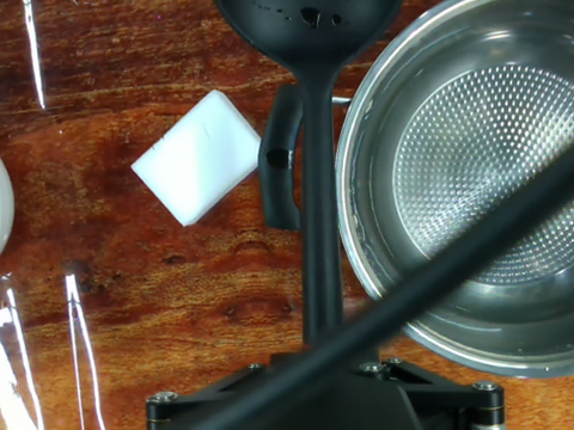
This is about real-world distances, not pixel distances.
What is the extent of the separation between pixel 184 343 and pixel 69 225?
0.16 meters

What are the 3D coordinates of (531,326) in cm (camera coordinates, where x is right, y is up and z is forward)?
(20.2, -9.2, 43.3)

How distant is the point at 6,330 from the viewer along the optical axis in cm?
55.3

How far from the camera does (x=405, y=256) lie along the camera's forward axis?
46.3cm

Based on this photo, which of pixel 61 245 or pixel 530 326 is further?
pixel 61 245

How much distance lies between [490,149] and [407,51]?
12.9 centimetres

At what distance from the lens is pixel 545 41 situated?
1.382 ft

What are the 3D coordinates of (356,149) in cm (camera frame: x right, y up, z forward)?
(5.4, 5.0, 41.4)

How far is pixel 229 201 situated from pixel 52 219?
17.2 centimetres

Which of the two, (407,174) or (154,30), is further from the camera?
(154,30)

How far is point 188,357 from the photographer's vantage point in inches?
20.83

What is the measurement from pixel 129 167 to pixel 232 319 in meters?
0.17

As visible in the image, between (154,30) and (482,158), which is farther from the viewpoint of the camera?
(154,30)

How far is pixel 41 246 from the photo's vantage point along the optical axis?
538mm

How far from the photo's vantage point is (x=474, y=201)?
462mm

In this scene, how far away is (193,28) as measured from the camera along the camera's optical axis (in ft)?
1.61

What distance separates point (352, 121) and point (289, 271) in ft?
0.58

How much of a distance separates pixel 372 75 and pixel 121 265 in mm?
303

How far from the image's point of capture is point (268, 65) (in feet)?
1.59

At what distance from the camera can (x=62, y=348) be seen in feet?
1.79

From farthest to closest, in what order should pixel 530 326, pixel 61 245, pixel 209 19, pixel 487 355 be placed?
pixel 61 245 > pixel 209 19 > pixel 530 326 > pixel 487 355

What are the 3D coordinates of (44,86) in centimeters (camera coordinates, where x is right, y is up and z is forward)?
(-22.2, 11.8, 51.9)

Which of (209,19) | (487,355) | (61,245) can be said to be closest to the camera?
(487,355)
